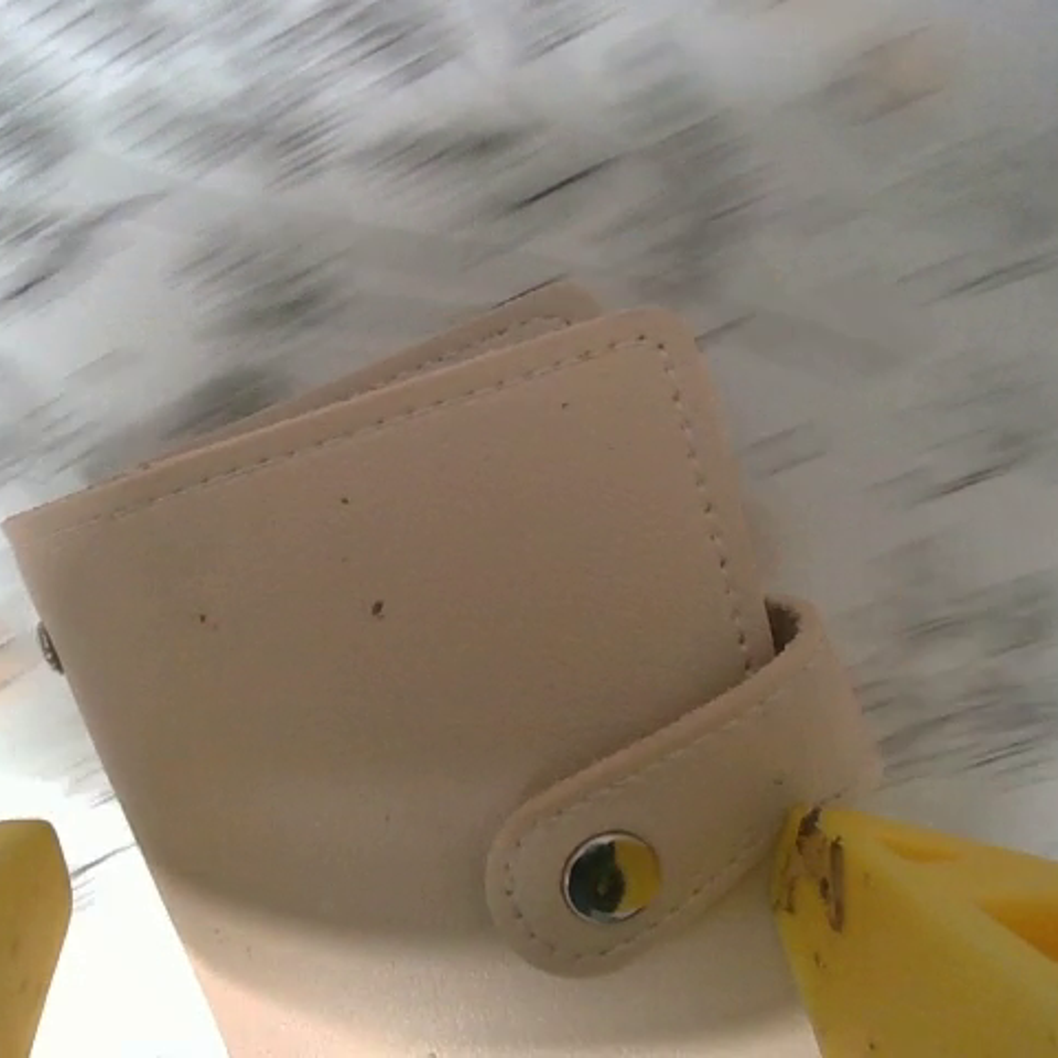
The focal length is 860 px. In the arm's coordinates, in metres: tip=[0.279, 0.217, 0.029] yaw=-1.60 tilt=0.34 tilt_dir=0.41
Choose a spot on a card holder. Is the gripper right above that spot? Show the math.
Card holder: pixel (404, 640)
Spot straight below the gripper: (421, 853)
Offset right in the picture ≈ -0.002 m
Offset up in the picture ≈ 0.025 m
Picture right, in the arm's axes = (cos(yaw), sin(yaw)) = (cos(-1.60), sin(-1.60)) = (-0.029, -1.000)
Picture up, in the arm's axes = (-sin(yaw), cos(yaw)) = (1.000, -0.029)
Move = offset right × picture right + offset up × picture up = -0.002 × (-0.029, -1.000) + 0.025 × (1.000, -0.029) = (0.025, 0.001) m
Goal = tip + move = (0.279, 0.217) + (0.025, 0.001) = (0.304, 0.218) m
Distance to move = √(0.025² + 0.001²) = 0.025 m
Lined up (within 0.02 m)? 0.025 ≥ 0.02, so no
